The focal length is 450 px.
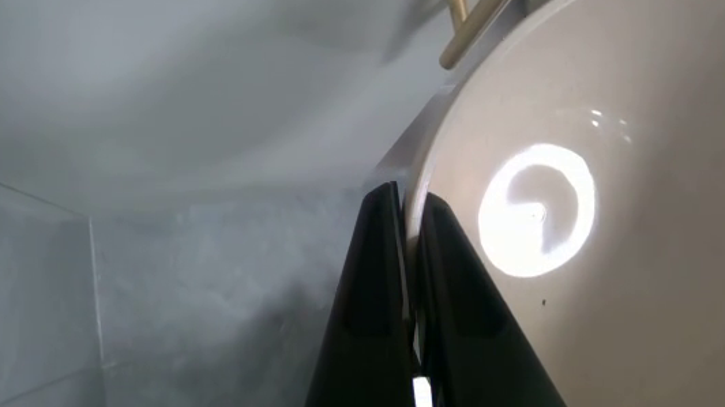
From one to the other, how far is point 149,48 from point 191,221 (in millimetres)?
547

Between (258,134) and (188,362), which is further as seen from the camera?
(188,362)

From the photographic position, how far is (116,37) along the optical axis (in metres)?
0.228

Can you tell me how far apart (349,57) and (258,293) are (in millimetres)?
550

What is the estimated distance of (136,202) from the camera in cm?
58.6

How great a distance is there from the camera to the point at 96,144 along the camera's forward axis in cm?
36.5

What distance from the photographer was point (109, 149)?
0.381 metres

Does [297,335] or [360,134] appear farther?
[297,335]

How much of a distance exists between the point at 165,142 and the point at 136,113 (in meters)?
0.070

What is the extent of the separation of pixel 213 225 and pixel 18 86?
51.2 cm

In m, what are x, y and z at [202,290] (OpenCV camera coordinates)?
(-0.265, 0.145, 0.733)

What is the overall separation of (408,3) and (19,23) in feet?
0.606

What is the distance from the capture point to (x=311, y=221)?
0.796 meters

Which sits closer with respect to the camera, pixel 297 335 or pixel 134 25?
pixel 134 25

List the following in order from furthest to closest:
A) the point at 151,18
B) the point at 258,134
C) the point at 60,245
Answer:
1. the point at 60,245
2. the point at 258,134
3. the point at 151,18

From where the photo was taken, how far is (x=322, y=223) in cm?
80.0

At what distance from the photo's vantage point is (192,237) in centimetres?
74.4

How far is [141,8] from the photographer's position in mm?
209

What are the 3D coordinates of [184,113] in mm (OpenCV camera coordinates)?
(-132, -66, 335)

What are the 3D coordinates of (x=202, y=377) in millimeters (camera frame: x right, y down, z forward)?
(-260, 284, 710)

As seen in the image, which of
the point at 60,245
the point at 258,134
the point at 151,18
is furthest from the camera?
the point at 60,245

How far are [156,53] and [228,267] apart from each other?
1.793 feet

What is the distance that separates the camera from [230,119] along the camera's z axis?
0.361m
